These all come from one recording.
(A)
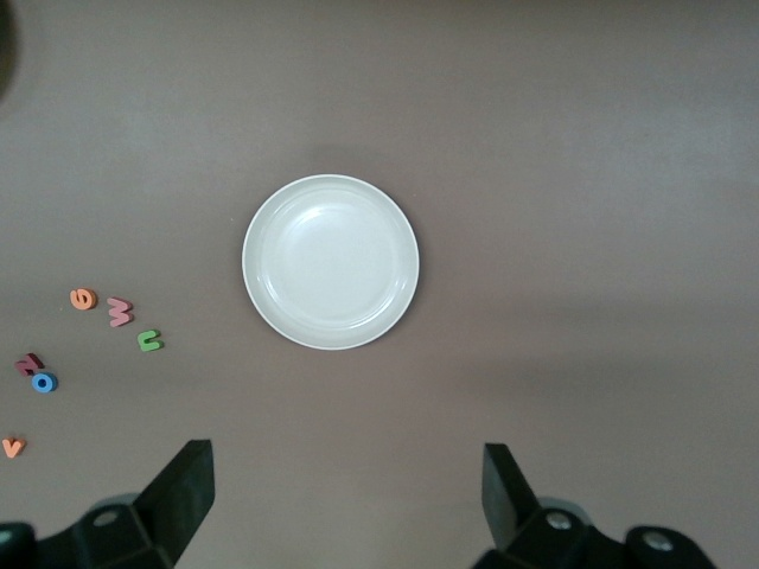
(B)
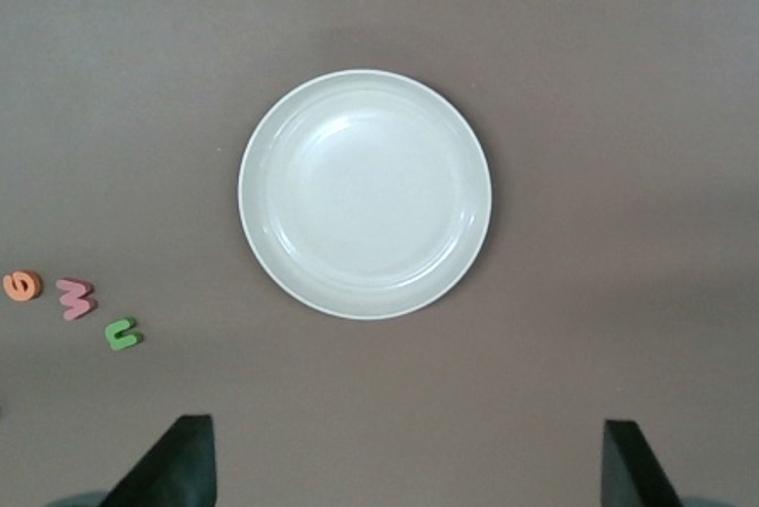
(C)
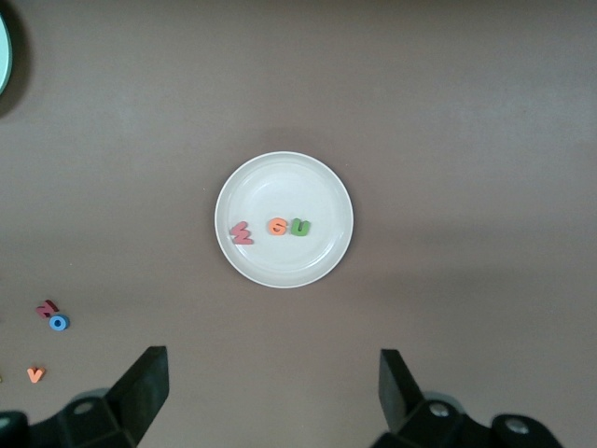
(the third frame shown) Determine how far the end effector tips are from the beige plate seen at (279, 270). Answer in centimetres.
Around 38.5 centimetres to the beige plate seen at (279, 270).
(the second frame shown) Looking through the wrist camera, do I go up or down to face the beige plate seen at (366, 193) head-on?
Should be up.
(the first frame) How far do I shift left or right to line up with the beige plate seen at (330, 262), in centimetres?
4.6 centimetres left.
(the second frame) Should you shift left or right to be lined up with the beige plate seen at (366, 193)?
My answer: left.
